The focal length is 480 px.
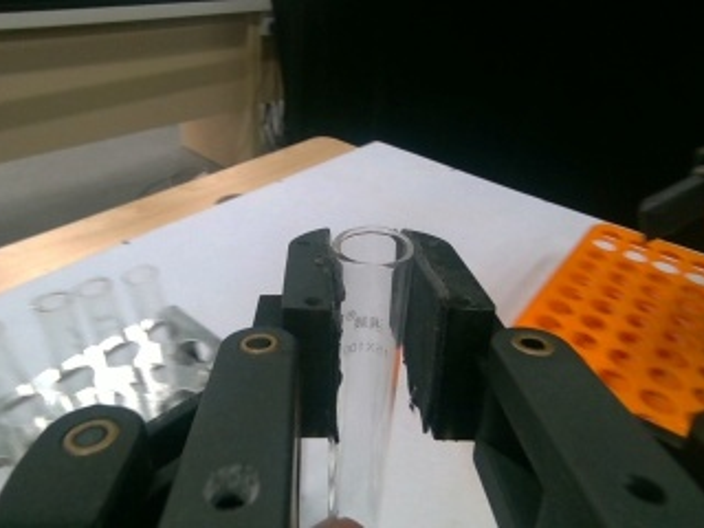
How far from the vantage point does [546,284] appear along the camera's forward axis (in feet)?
1.17

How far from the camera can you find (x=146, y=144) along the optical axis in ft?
7.79

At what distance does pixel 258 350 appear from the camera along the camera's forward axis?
71 mm

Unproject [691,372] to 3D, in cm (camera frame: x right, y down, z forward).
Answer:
(19.9, 6.4, 29.4)

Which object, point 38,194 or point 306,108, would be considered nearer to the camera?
point 306,108

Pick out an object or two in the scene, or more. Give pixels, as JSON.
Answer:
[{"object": "clear test tube", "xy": [366, 364]}]

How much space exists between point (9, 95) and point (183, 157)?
3.267 ft

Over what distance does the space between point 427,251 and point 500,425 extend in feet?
0.12

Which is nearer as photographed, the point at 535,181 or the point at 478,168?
the point at 535,181

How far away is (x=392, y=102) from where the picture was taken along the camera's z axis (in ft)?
4.75

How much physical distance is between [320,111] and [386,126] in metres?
0.22

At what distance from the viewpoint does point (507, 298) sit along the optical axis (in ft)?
1.37

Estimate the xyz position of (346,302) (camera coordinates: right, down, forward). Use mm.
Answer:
(-1, 7, 92)

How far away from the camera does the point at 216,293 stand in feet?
1.27

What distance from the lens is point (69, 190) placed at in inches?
75.05

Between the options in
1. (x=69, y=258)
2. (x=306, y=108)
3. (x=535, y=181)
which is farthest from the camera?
(x=306, y=108)

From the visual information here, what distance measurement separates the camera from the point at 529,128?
1177 mm

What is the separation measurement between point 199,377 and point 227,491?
18.5 centimetres
